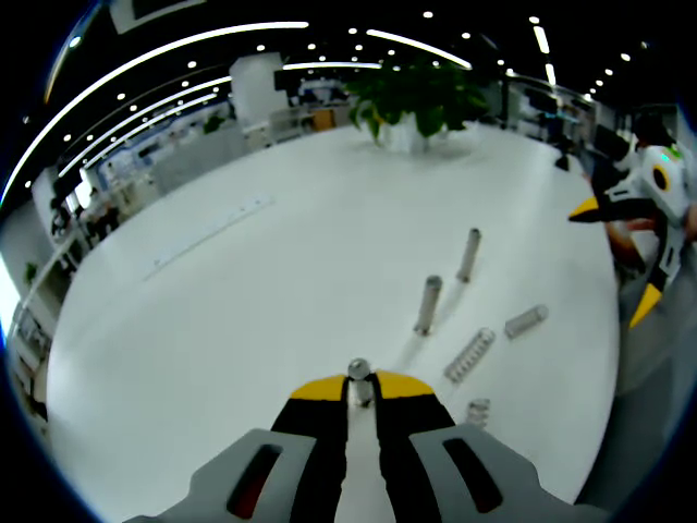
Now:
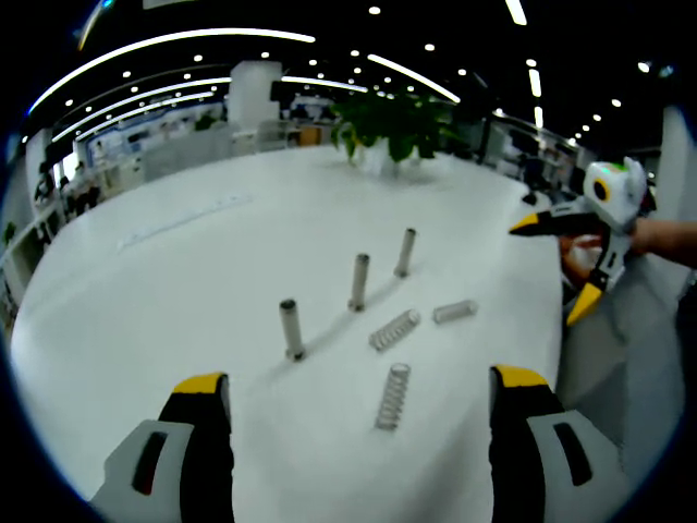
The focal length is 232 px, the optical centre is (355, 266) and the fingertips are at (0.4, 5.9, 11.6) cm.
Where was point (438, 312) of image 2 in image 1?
[510, 325]
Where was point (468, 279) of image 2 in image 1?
[528, 276]
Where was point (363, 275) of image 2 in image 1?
[433, 299]
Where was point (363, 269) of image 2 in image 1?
[434, 295]
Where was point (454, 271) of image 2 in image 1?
[515, 267]
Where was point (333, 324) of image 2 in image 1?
[401, 356]
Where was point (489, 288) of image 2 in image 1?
[549, 283]
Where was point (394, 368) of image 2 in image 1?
[473, 403]
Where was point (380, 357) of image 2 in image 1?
[456, 389]
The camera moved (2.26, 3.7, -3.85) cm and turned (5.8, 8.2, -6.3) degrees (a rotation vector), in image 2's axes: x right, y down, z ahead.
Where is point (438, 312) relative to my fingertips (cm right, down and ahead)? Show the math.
In image 1: (510, 325)
Lens distortion: too large to triangulate
Depth by eye ~ 21.3 cm
Right of the camera ~ 8.1 cm
Down from the camera ~ 4.4 cm
Offset = (right, down, depth) - fingertips = (8.1, 4.4, 21.3) - (0.4, 5.9, 11.6) = (7.7, -1.5, 9.7) cm
Between the fingers? no
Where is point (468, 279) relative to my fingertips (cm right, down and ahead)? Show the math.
In image 1: (528, 276)
Lens distortion: too large to triangulate
Depth by eye ~ 27.8 cm
Right of the camera ~ 14.9 cm
Down from the camera ~ 1.6 cm
Offset = (right, down, depth) - fingertips = (14.9, 1.6, 27.8) - (0.4, 5.9, 11.6) = (14.5, -4.3, 16.2) cm
Between the fingers? no
